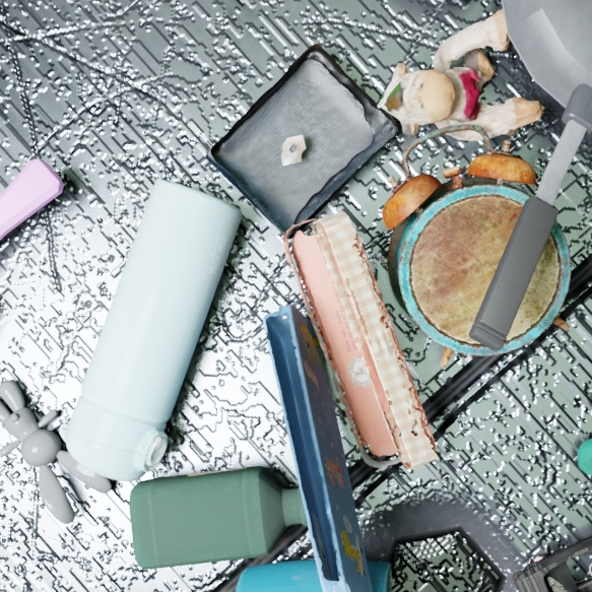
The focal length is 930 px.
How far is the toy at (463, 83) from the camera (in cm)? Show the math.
Edge pixels: (378, 104), (509, 39)
Physical span ≈ 10.1 cm
Span in the image = sqrt((509 - 378)^2 + (104 - 39)^2) = 146 px
Distance from the camera = focal length * physical span / span in the image = 930 * 10.1 / 146 = 64.3 cm
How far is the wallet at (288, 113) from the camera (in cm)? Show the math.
Edge pixels: (247, 199), (360, 87)
Physical span ≈ 11.5 cm
Span in the image = sqrt((360 - 247)^2 + (199 - 87)^2) = 159 px
Distance from the camera = focal length * physical span / span in the image = 930 * 11.5 / 159 = 67.3 cm
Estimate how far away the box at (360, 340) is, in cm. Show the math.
Edge pixels: (316, 219), (410, 468)
Physical span ≈ 18.5 cm
Span in the image = sqrt((410 - 316)^2 + (468 - 219)^2) = 266 px
Distance from the camera = focal length * physical span / span in the image = 930 * 18.5 / 266 = 64.7 cm
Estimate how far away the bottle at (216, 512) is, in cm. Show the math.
Edge pixels: (130, 524), (303, 505)
Physical span ≈ 12.2 cm
Span in the image = sqrt((303 - 130)^2 + (524 - 505)^2) = 174 px
Distance from the camera = focal length * physical span / span in the image = 930 * 12.2 / 174 = 65.2 cm
